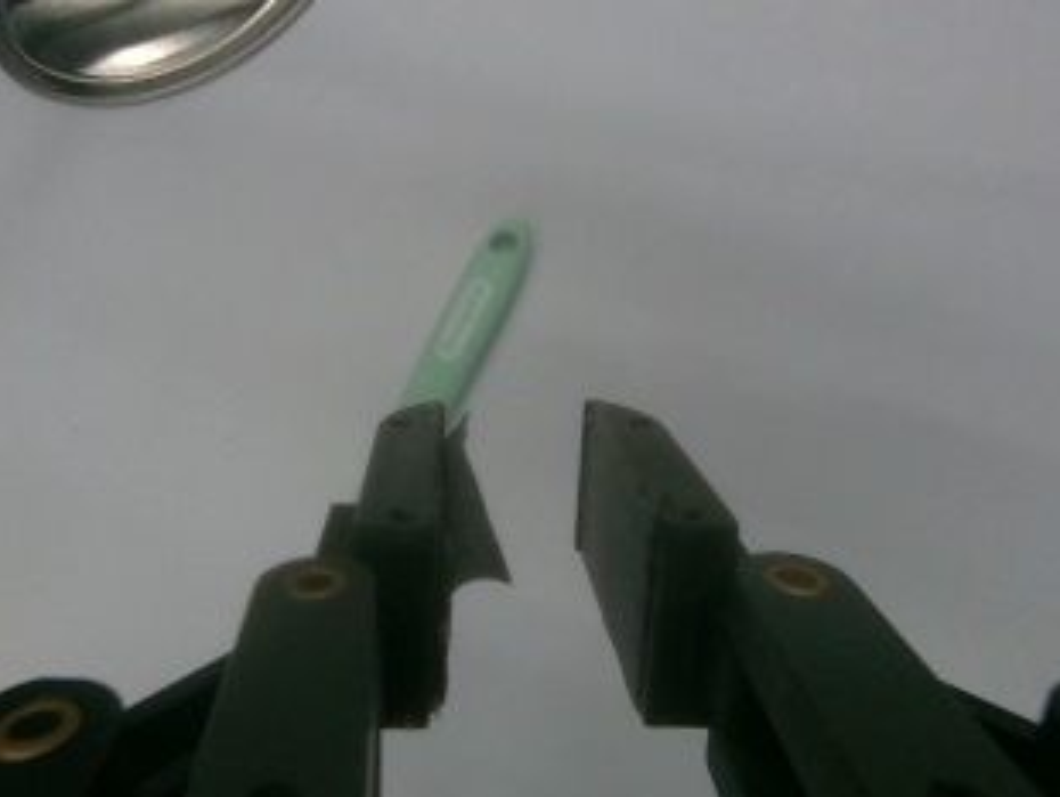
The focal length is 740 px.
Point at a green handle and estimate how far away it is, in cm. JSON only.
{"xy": [470, 319], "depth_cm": 19.9}
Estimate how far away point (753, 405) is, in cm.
18.5
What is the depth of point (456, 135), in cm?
22.5
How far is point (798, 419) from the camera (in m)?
0.181
